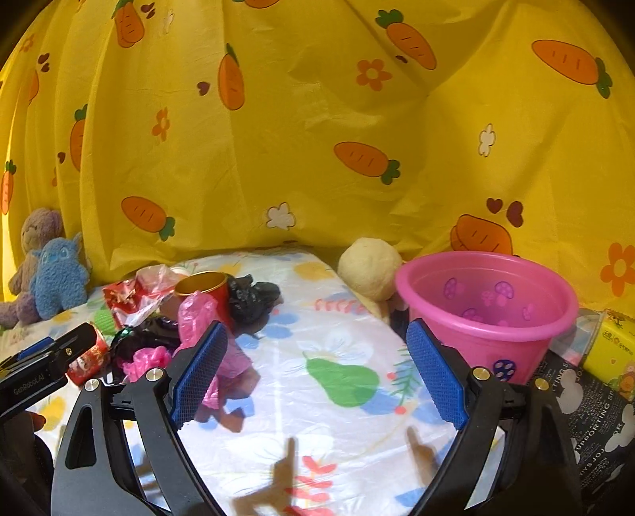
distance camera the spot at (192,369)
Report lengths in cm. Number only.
7.4
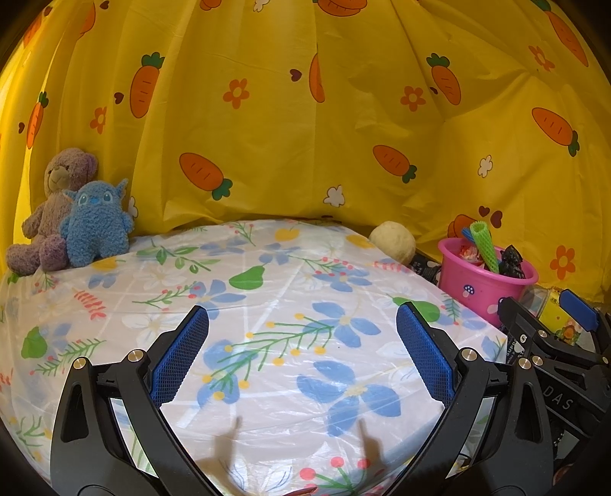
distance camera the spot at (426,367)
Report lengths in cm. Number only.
7.3
